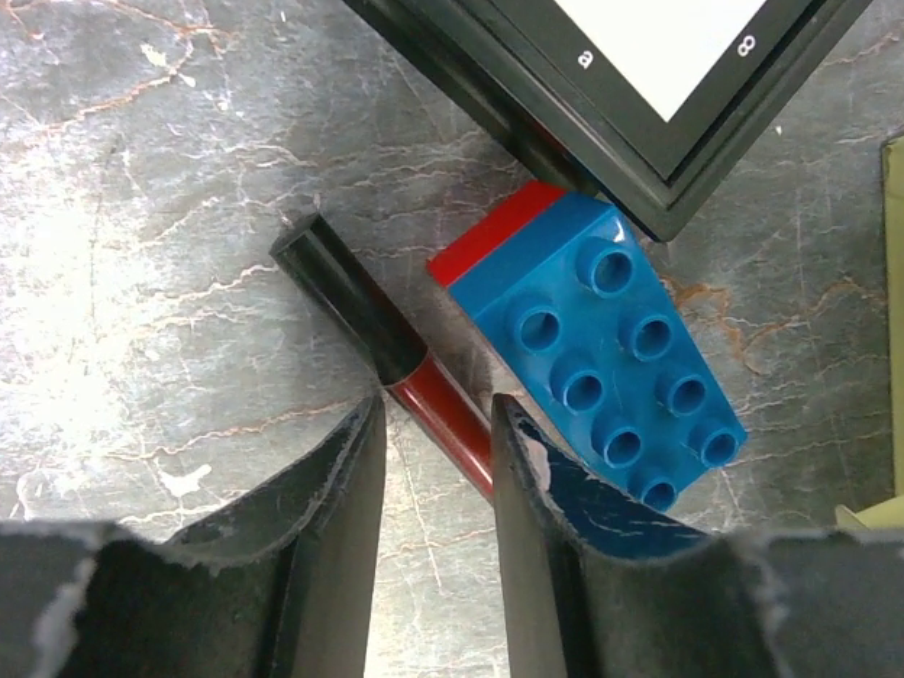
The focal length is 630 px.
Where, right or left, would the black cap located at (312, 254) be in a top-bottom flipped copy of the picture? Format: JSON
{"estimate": "left"}

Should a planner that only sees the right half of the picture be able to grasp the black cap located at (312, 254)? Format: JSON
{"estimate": "no"}

